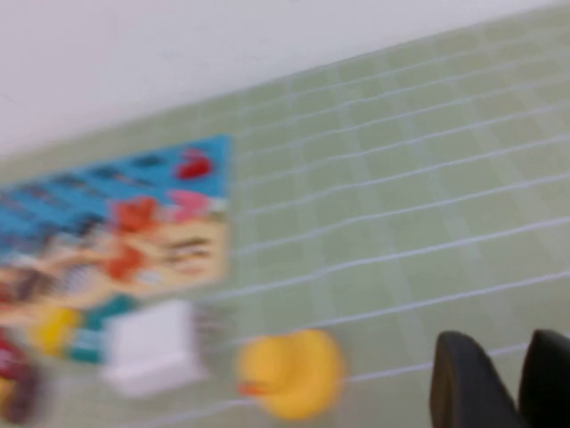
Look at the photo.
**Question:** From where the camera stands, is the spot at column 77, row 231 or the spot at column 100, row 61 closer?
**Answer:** the spot at column 77, row 231

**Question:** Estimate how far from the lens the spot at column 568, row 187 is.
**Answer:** 34.6 centimetres

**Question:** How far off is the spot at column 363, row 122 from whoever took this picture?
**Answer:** 46.1 centimetres

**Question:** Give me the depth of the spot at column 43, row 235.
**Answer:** 47.0 centimetres

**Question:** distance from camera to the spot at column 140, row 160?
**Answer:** 51.3 centimetres

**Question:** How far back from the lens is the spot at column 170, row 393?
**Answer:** 32.0 centimetres

